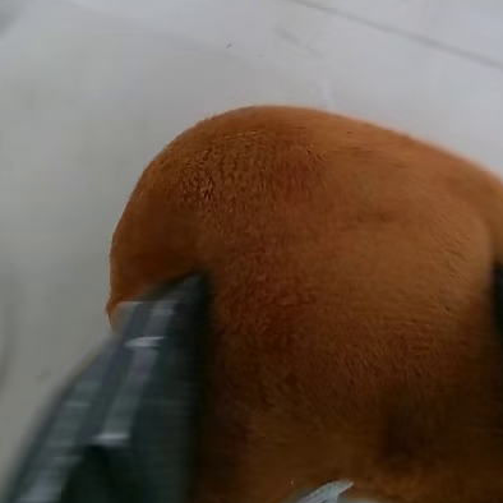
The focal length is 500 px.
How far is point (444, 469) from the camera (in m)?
0.080
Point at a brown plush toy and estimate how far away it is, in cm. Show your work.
Pixel: (347, 241)
Endpoints: (338, 116), (338, 479)
Span in the image = 479 - 116 = 363 px
True span ~ 6.8 cm
Distance from the camera = focal length * true span / span in the image = 500 * 6.8 / 363 = 9.4 cm
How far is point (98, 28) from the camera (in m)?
0.169
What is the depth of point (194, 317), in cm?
8.5
